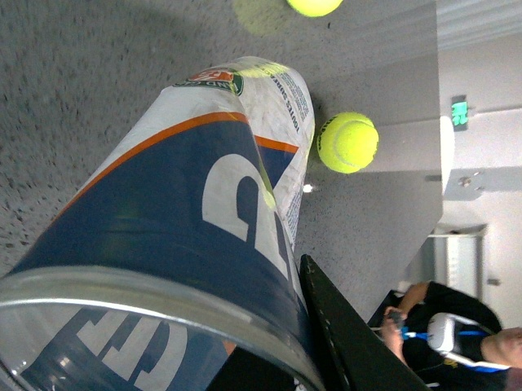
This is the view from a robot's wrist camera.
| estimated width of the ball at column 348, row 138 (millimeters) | 67 |
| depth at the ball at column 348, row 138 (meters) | 0.341 |
